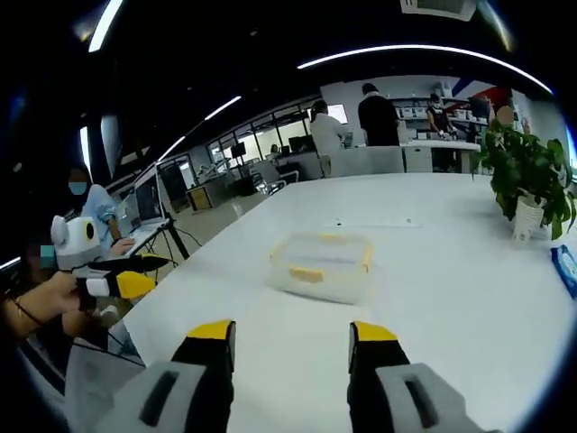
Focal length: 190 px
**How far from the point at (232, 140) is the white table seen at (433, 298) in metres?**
5.82 m.

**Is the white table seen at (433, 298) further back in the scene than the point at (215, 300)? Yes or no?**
No.

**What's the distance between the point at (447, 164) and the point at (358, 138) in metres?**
1.99 m.

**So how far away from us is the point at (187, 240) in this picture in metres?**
2.93 m.

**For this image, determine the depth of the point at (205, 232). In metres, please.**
2.95 m.

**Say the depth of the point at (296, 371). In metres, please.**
0.21 m.

